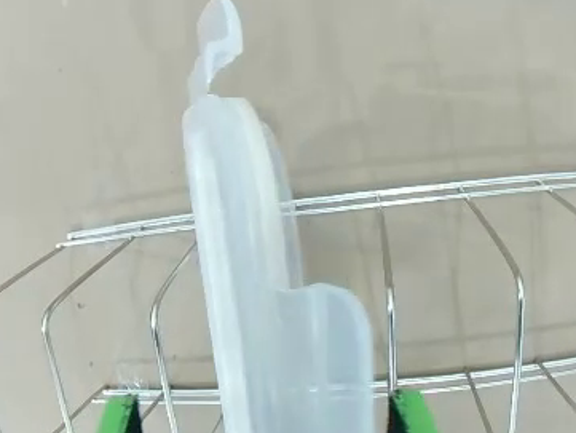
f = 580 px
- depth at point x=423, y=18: 236 mm
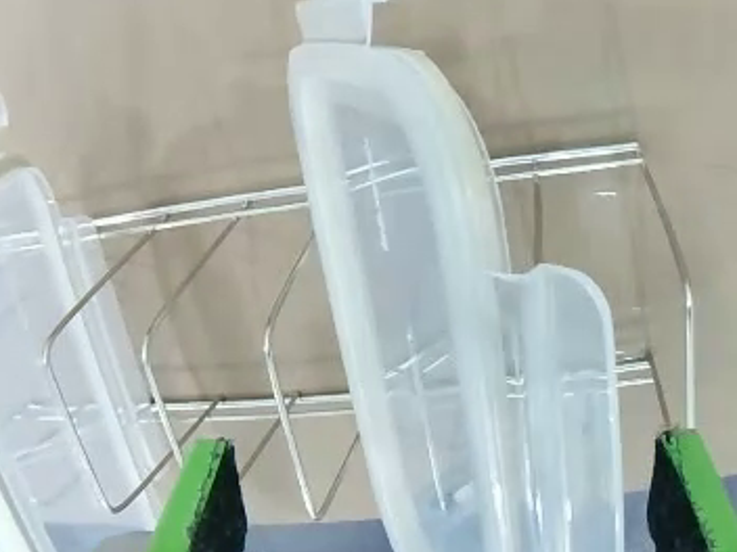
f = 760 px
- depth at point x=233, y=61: 272 mm
